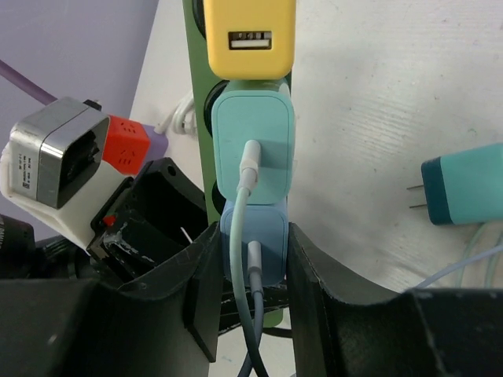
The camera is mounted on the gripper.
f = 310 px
Q1. Suppose the image is mirrored top-to-bottom; is the teal plug at (x=464, y=181) then positioned higher in it than the yellow plug at (x=250, y=33)?
A1. Yes

Q2. Is the yellow plug at (x=250, y=33)'s center x pixel coordinate less than the teal plug at (x=464, y=181)'s?
A2. Yes

Q3. Rotate the picture 90 degrees clockwise. Does the teal plug at (x=464, y=181) end up below or above the yellow plug at (x=250, y=33)?
A3. Below

Q4. Once the picture is rotated 180 degrees, which would have the smaller top-origin y pixel value, the teal plug at (x=464, y=181) or the yellow plug at (x=250, y=33)?
A4. The teal plug

Q5. Adding atmospheric haze in post, where far objects fade toward gray, which of the yellow plug at (x=250, y=33) or the teal plug at (x=464, y=181) would keep more of its original color?
A5. The yellow plug

Q6. If the teal plug at (x=464, y=181) and the yellow plug at (x=250, y=33) were towed in a line straight toward the camera, would the teal plug at (x=464, y=181) be in front?
A6. No

